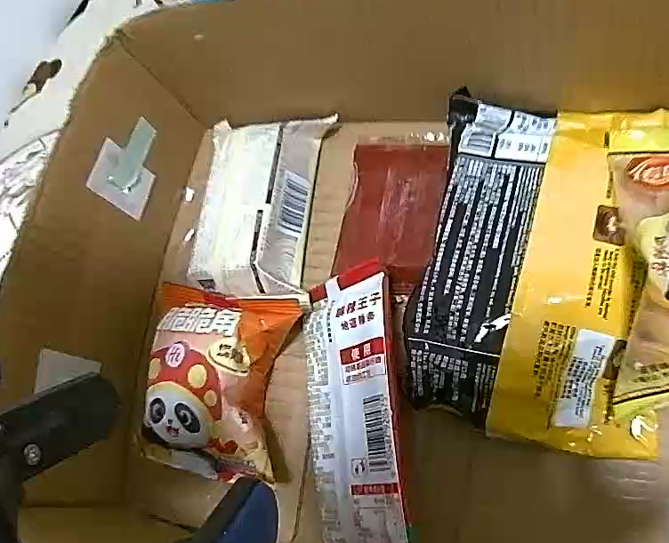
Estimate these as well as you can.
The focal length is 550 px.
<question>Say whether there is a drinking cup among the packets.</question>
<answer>No, there is no drinking cup among the packets.</answer>
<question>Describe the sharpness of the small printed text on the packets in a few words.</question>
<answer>Slightly blurry and grainy</answer>
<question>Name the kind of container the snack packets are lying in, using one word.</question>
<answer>Box</answer>
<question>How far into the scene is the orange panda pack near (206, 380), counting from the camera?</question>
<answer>roughly 275 mm</answer>
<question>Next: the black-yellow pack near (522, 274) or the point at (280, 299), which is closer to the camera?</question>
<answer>the black-yellow pack near (522, 274)</answer>
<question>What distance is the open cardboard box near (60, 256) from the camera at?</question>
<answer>roughly 280 mm</answer>
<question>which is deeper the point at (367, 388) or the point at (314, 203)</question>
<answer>the point at (314, 203)</answer>
